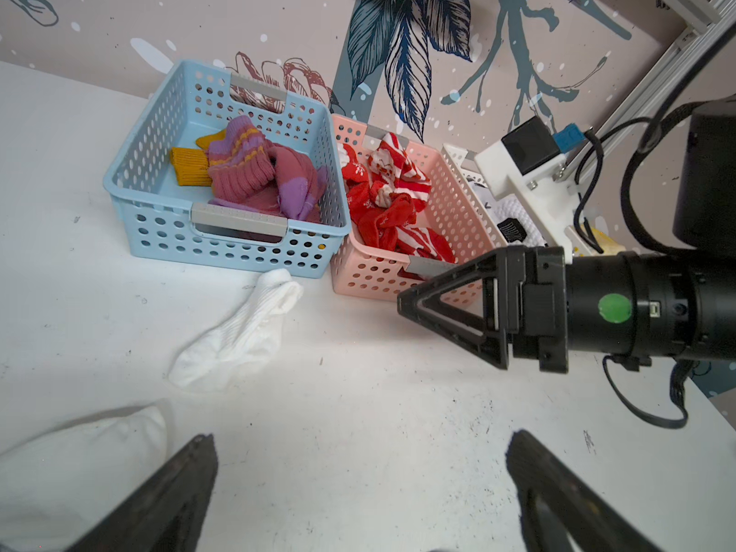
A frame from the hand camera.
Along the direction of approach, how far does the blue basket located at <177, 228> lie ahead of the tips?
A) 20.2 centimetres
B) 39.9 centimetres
A
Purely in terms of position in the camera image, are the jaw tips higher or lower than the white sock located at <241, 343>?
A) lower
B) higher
A
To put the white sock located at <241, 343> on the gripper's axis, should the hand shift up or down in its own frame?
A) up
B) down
B
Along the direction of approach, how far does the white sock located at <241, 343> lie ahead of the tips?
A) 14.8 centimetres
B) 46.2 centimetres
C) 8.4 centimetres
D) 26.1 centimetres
A
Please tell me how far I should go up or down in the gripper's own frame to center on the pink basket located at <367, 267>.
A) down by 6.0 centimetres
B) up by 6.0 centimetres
A
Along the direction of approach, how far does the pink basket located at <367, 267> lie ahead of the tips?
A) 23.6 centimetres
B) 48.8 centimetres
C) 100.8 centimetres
A
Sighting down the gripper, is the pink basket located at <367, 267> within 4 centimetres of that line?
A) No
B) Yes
A
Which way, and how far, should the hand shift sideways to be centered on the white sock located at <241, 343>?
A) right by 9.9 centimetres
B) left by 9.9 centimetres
B
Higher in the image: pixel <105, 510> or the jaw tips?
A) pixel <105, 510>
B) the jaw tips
B
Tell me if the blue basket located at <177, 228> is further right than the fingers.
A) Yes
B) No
B
